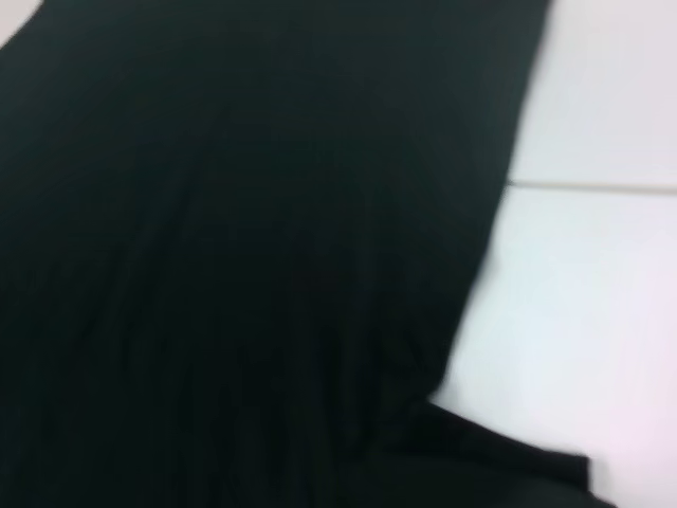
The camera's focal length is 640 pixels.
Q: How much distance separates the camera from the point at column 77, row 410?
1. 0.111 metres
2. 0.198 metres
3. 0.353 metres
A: 3.
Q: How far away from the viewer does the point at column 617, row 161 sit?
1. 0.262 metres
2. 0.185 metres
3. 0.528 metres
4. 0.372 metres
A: 4.
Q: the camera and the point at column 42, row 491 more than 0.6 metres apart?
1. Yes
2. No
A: 2.
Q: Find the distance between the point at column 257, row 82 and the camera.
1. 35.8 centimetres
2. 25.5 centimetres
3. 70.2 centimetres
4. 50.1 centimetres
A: 4.
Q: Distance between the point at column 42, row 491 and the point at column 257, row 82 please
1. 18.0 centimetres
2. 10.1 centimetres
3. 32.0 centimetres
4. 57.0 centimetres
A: 3.
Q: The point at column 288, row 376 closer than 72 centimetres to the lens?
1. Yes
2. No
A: 1.
